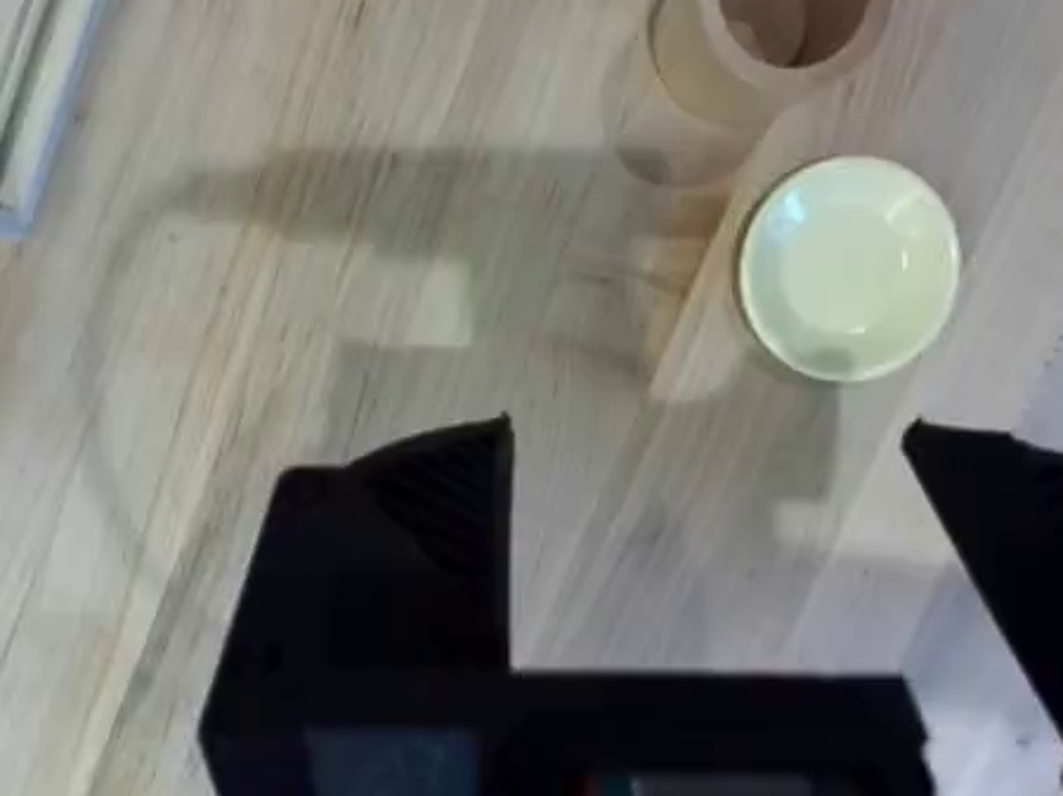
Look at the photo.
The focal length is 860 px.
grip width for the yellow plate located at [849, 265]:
8 cm
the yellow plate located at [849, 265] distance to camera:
31 cm
